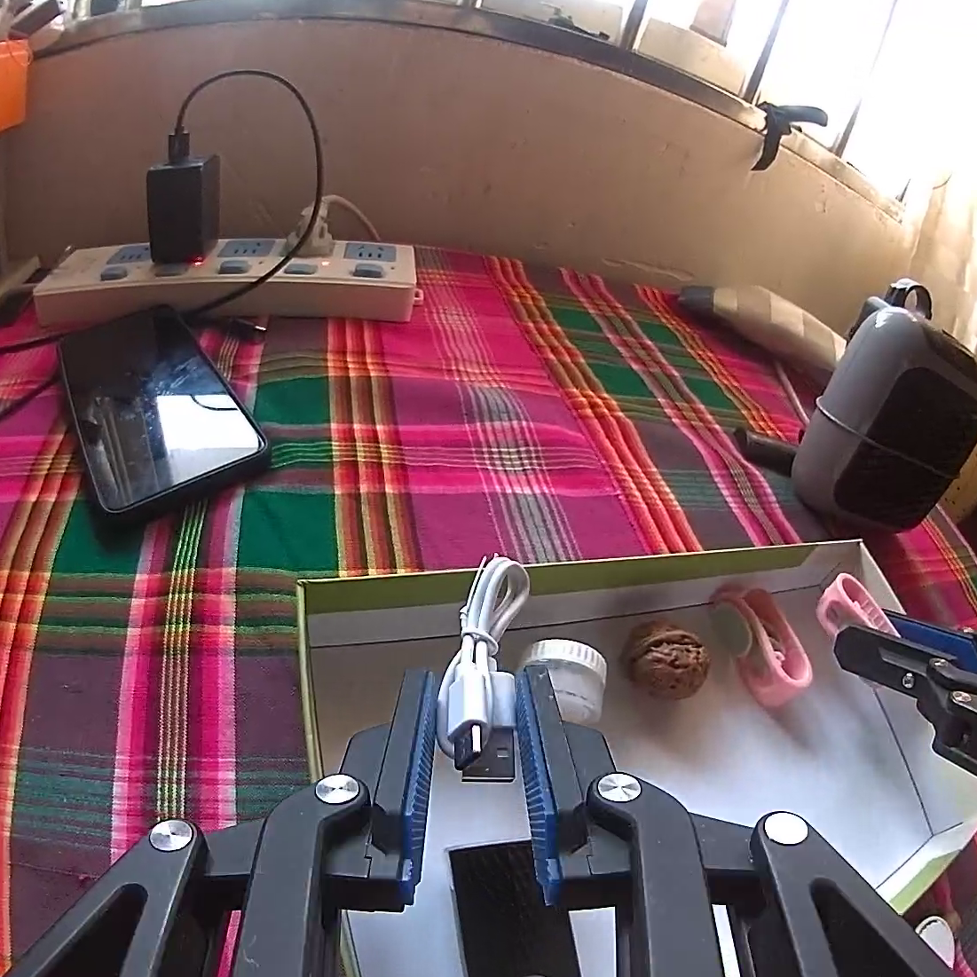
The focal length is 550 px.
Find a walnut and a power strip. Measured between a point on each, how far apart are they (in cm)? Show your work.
Walnut: pixel (663, 660), depth ≈ 16.4 cm
Power strip: pixel (367, 279), depth ≈ 28.9 cm
Difference across the image ≈ 22.7 cm
Depth difference = 28.9 - 16.4 = 12.5 cm
Total distance = sqrt(difference across the image^2 + depth difference^2) = sqrt(22.7^2 + 12.5^2) = 25.9 cm
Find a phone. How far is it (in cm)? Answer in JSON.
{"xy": [165, 431], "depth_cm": 20.0}
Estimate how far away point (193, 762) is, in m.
0.133
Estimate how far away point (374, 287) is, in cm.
29.0
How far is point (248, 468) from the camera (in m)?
0.202
